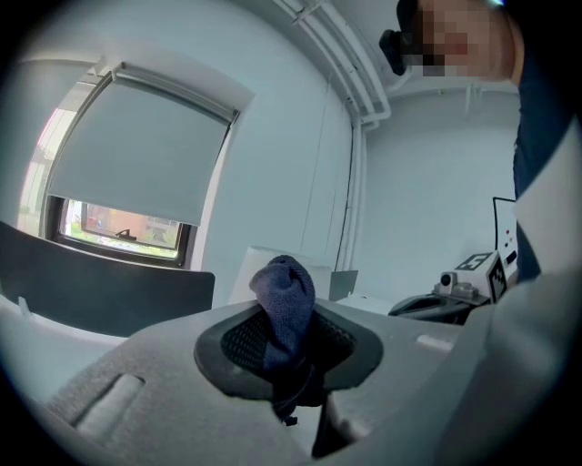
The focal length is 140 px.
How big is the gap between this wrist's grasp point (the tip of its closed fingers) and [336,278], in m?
0.87

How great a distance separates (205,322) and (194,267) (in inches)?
22.49

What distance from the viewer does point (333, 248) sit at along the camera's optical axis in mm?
1076

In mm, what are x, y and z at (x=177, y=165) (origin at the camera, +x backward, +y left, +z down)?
(-451, 481, -283)

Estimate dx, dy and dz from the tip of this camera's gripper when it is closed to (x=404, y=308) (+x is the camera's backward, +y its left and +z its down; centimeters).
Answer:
(-3.9, -15.5, 5.8)

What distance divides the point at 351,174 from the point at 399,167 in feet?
1.78

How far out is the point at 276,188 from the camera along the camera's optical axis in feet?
2.09

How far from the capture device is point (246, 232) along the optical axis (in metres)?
0.54

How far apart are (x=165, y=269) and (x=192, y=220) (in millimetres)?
303

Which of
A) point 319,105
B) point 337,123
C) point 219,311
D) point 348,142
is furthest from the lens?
point 348,142

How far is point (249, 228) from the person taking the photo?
551 millimetres

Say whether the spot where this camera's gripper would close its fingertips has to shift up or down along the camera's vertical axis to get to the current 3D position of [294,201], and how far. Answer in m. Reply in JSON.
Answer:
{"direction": "up", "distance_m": 0.215}

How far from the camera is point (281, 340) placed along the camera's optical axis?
0.286 ft

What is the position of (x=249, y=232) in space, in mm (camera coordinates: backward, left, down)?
(-552, 171, 4)

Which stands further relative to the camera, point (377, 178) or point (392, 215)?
point (377, 178)

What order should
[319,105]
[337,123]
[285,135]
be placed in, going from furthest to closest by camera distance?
[337,123] > [319,105] > [285,135]

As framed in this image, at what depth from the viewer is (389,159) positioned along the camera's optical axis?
3.864 feet

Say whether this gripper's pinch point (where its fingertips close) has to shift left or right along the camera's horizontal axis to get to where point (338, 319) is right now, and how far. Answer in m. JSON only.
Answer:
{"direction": "right", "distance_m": 0.022}

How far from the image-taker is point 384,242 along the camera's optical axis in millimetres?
1122

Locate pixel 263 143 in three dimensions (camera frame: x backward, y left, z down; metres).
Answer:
(-0.554, 0.126, -0.402)

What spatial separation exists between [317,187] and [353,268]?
786 millimetres

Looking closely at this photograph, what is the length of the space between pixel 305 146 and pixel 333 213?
1.739 feet

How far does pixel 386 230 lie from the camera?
3.706 ft

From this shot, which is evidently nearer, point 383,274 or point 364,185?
point 383,274

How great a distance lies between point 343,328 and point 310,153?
91.7 centimetres

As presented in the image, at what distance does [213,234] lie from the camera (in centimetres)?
44.2

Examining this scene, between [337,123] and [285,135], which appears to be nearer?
[285,135]
